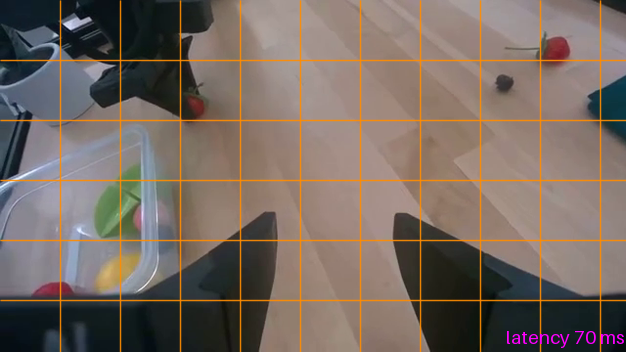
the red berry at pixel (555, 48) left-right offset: Right by 8.7 inches
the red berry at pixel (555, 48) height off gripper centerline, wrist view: Up by 2.5 inches
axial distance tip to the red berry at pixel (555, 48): 9.0 inches
